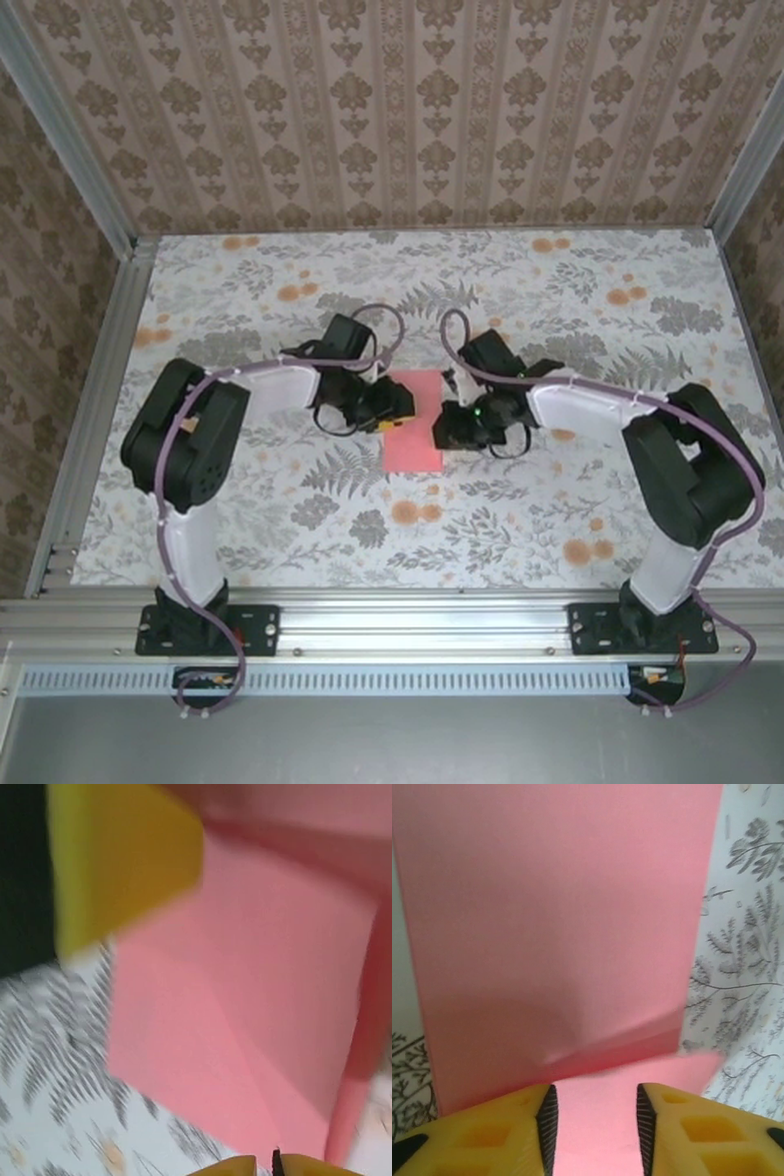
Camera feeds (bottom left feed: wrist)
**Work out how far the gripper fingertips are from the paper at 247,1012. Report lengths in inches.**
The paper at 247,1012 is 2.0 inches away.

